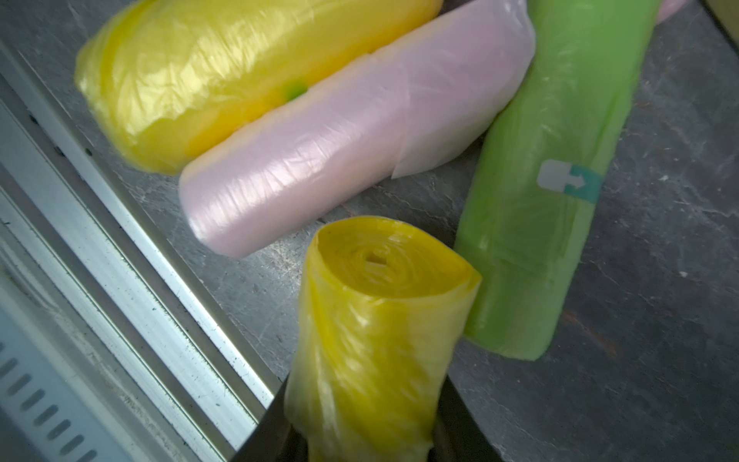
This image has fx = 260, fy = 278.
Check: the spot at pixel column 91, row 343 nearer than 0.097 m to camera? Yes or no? no
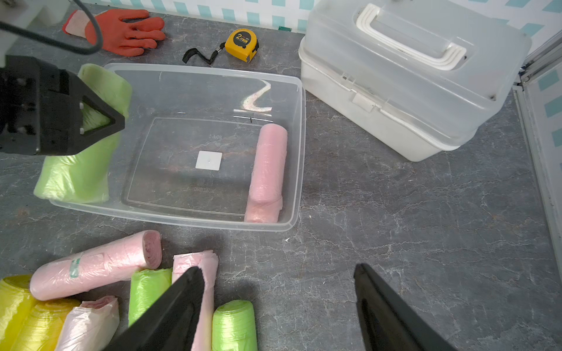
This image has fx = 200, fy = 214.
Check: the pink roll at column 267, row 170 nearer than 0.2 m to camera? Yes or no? no
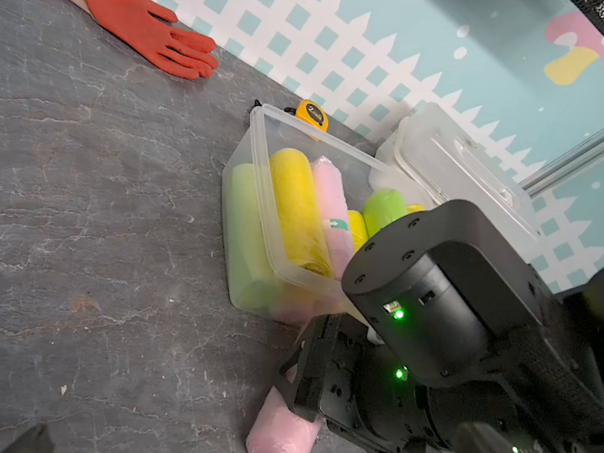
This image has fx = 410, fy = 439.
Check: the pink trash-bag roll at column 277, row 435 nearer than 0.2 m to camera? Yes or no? no
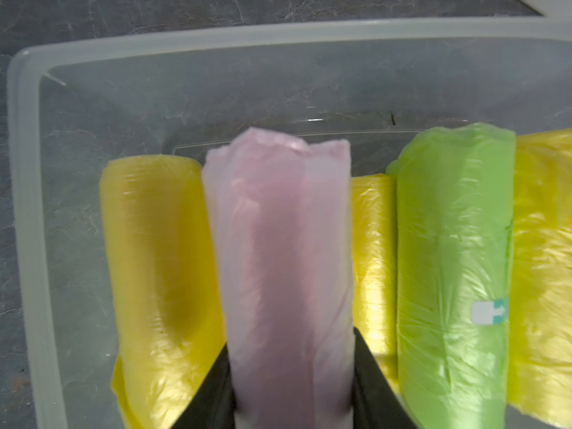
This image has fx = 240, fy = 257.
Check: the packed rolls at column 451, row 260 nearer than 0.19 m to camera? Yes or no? yes
